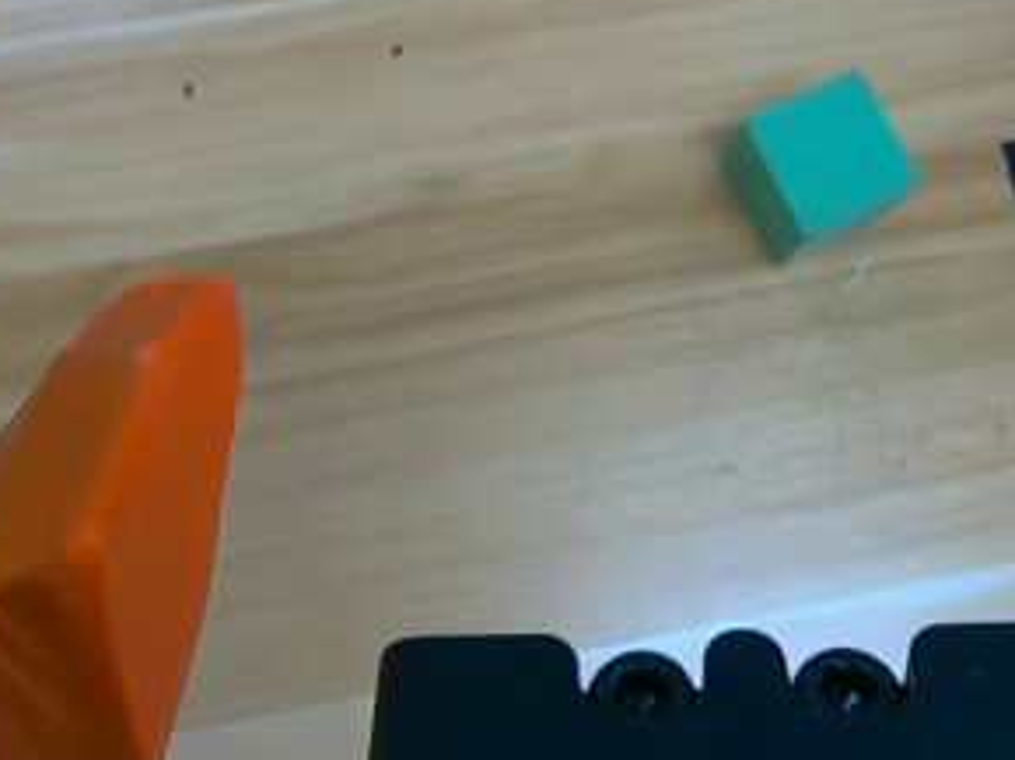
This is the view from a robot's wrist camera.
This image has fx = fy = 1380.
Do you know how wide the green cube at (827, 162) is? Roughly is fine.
5 centimeters.
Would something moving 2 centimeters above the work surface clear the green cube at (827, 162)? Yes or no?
No.
